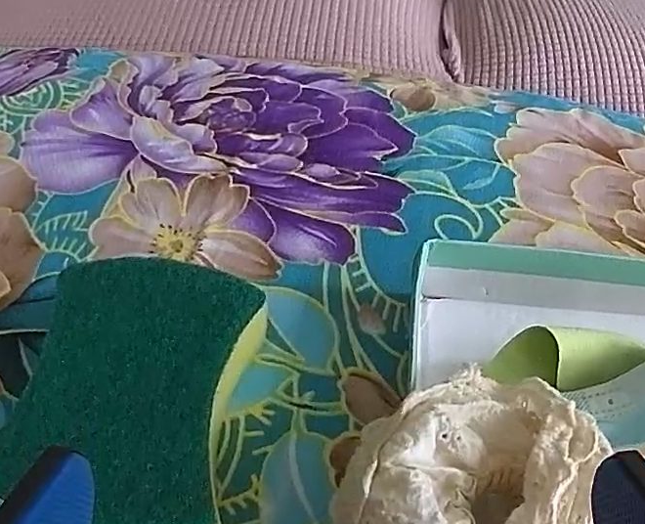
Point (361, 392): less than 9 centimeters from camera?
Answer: no
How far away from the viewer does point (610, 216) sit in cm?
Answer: 26.3
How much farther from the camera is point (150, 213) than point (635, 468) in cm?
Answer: 16.3
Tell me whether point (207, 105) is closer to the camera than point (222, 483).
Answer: no
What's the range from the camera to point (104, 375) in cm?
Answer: 16.9
